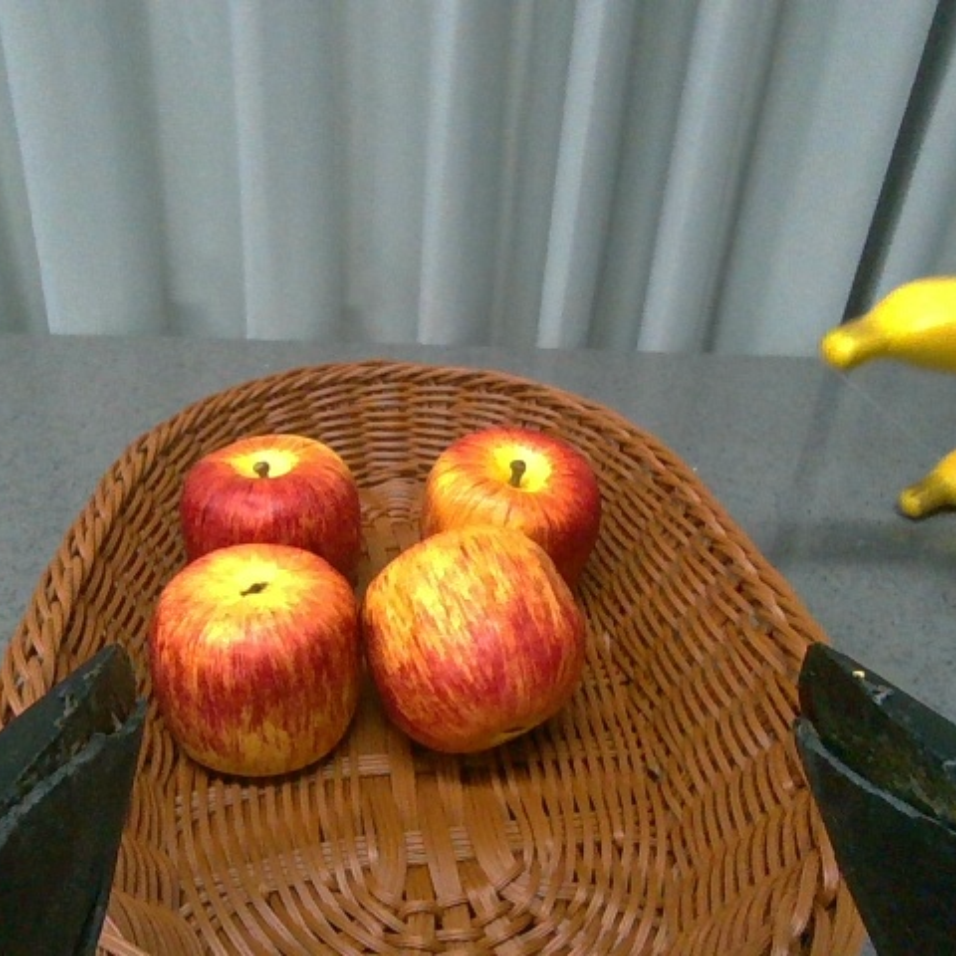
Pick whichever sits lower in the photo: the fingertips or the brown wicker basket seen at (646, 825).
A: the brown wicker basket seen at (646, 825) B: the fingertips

A

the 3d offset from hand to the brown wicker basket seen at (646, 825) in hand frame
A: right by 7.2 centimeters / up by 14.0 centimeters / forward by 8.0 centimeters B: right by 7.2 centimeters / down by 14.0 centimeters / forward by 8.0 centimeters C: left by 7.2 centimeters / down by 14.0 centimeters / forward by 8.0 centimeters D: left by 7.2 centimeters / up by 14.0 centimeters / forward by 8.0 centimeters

B

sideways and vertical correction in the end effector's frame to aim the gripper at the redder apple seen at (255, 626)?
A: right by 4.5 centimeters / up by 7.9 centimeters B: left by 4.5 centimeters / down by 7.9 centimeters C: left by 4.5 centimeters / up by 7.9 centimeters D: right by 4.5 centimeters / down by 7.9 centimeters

B

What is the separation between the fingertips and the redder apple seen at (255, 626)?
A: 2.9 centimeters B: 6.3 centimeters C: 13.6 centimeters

C

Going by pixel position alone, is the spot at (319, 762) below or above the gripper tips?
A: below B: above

A

